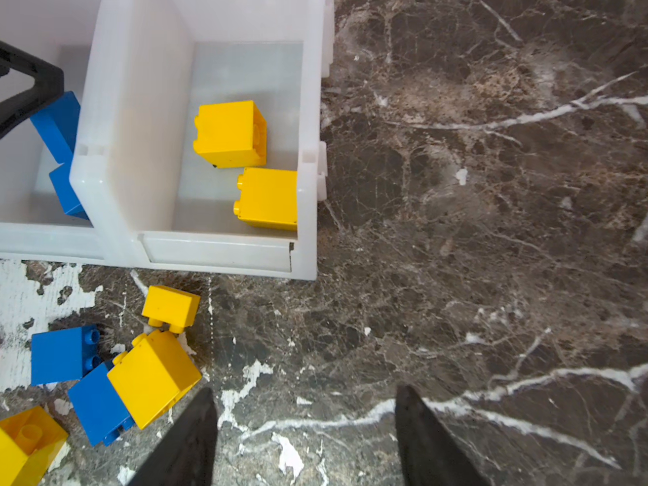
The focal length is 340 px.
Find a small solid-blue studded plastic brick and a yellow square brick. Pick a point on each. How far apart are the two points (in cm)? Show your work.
Small solid-blue studded plastic brick: at (64, 356), depth: about 22.6 cm
Yellow square brick: at (170, 307), depth: about 22.4 cm
Offset in the image plane: about 7.9 cm
Depth offset = 22.6 - 22.4 = 0.2 cm
Distance = sqrt(offset in the image plane^2 + depth offset^2) = sqrt(7.9^2 + 0.2^2) = 7.9 cm
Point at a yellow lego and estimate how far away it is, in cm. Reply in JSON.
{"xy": [18, 449], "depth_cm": 20.4}
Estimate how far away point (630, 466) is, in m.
0.194
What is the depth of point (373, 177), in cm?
23.9
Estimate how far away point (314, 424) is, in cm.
21.6
